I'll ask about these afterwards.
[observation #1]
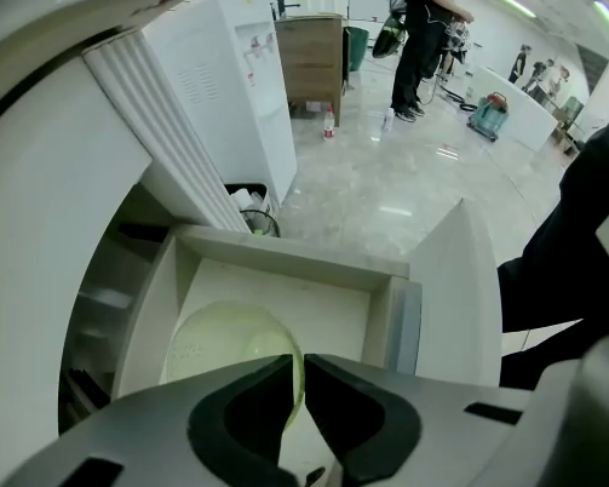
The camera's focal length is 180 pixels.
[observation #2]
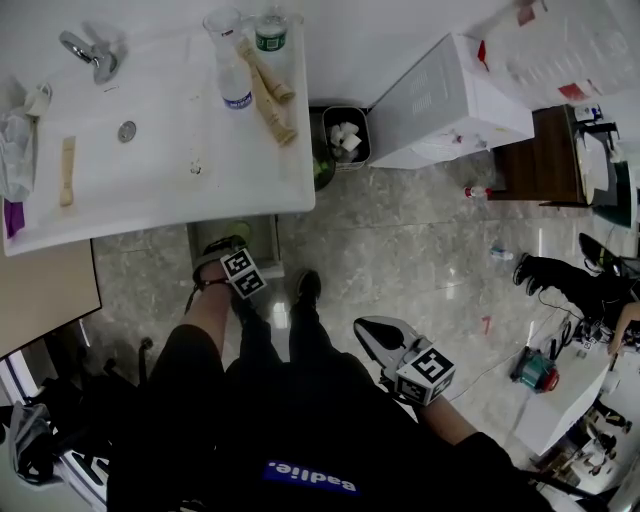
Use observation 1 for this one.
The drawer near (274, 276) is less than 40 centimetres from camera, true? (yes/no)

Yes.

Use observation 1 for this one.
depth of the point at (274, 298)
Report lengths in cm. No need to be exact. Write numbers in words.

Seventeen centimetres.

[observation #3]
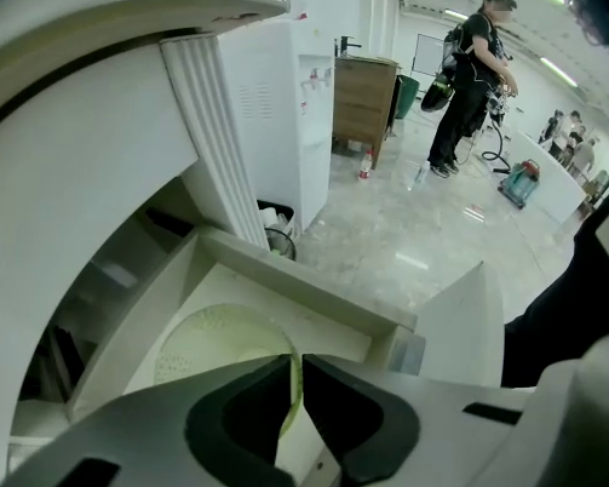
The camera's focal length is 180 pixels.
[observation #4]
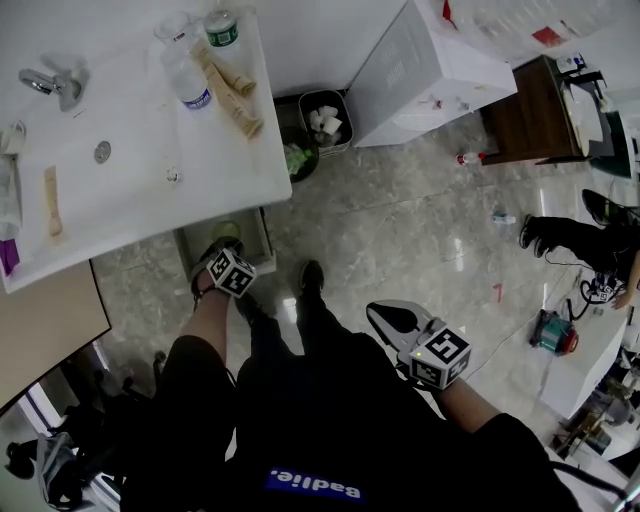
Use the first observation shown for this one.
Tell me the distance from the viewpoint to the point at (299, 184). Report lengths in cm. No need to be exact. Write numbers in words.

One hundred one centimetres.

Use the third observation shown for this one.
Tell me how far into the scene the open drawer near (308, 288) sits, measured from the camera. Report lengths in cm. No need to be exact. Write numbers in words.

Fifteen centimetres.

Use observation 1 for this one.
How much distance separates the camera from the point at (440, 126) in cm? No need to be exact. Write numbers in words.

One hundred thirty-five centimetres.

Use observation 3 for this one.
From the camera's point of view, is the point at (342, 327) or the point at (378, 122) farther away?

The point at (378, 122).

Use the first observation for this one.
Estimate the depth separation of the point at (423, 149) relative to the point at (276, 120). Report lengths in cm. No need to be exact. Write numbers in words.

Forty-seven centimetres.

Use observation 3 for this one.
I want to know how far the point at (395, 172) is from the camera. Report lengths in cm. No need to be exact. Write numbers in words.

One hundred thirty-seven centimetres.

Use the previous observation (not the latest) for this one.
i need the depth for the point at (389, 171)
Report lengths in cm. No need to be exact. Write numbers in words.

One hundred thirty-eight centimetres.

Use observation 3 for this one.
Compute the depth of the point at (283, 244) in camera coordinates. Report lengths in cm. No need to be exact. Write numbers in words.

Seventy-three centimetres.

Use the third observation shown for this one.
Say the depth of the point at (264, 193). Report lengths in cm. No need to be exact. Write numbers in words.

Eighty-four centimetres.

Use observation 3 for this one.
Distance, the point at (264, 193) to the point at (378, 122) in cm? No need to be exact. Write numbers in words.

Ninety-four centimetres.

